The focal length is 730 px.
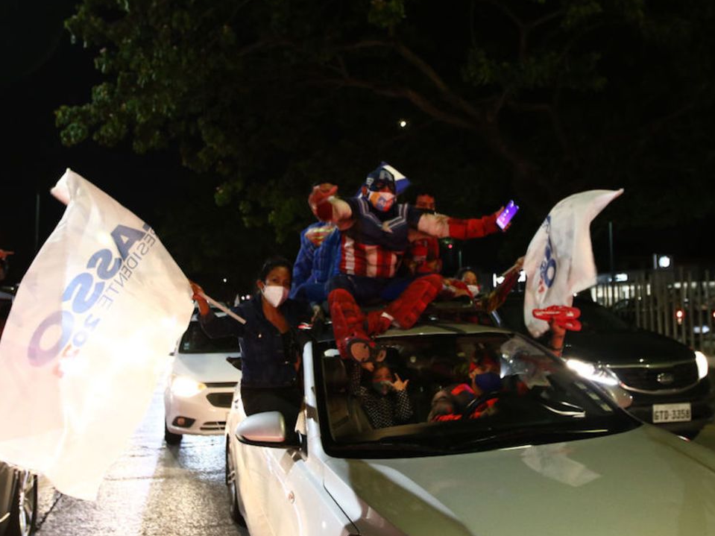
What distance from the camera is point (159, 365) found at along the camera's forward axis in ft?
12.1

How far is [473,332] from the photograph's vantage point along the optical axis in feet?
13.2

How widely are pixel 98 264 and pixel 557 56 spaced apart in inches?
378

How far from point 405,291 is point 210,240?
126 ft

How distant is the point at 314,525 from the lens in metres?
2.78

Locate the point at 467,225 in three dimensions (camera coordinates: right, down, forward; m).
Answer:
(0.74, -0.29, 4.91)

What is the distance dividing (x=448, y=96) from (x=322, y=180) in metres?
3.33

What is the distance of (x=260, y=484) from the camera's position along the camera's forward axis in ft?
12.8

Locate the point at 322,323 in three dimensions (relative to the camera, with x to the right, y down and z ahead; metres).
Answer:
(-0.21, 0.33, 4.37)

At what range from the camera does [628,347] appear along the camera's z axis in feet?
24.2

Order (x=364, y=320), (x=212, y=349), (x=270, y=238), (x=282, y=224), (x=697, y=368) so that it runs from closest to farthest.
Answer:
(x=364, y=320), (x=697, y=368), (x=212, y=349), (x=282, y=224), (x=270, y=238)

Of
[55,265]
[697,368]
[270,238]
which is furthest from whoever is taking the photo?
[270,238]

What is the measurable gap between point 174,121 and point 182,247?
101ft

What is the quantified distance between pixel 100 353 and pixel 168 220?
4143cm

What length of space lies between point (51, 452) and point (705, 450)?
282 centimetres

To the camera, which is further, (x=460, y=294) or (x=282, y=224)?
(x=282, y=224)

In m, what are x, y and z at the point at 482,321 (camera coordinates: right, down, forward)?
(0.85, 0.37, 4.94)

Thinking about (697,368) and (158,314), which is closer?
(158,314)

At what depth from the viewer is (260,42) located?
40.2 ft

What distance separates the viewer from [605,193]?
4.64 metres

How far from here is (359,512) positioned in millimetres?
2515

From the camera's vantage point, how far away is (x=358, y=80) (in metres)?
13.4

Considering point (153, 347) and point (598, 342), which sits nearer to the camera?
point (153, 347)
